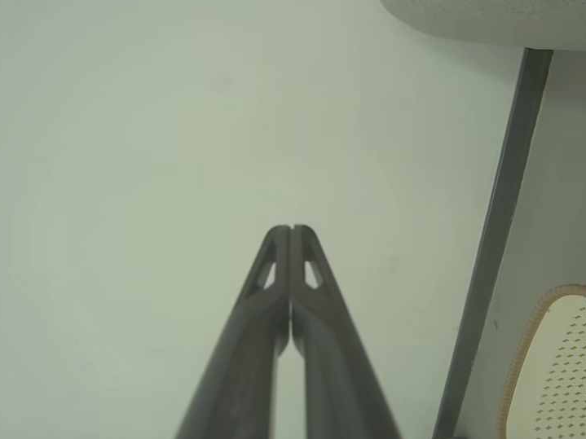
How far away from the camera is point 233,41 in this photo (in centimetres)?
50.8

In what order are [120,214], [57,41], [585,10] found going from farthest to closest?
[120,214]
[57,41]
[585,10]

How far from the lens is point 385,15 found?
0.517 metres

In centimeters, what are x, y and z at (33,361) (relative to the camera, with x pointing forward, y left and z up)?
(66.5, 42.8, -23.4)

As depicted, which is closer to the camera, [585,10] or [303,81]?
[585,10]

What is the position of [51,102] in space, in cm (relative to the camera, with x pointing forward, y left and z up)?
(50.5, 29.8, 14.5)

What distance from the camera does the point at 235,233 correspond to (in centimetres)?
63.5

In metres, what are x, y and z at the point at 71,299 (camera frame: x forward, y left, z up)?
(0.631, 0.344, -0.124)

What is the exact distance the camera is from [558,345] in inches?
18.42

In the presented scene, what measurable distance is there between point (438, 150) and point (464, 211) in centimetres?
12.9

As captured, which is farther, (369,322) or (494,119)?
(369,322)

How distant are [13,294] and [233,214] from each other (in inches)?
13.81

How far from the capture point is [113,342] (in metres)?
0.681

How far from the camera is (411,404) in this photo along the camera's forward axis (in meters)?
0.875

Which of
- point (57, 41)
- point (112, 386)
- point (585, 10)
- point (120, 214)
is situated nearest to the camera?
point (585, 10)

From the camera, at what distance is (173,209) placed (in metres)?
0.600

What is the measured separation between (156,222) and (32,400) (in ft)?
1.349

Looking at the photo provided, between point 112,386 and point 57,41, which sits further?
point 112,386

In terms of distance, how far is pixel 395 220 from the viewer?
2.172ft

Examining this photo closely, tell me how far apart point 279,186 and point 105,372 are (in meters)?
0.449

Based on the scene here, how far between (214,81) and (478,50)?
0.369 metres

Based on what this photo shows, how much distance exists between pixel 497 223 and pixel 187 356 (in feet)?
1.969

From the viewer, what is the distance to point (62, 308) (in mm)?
635
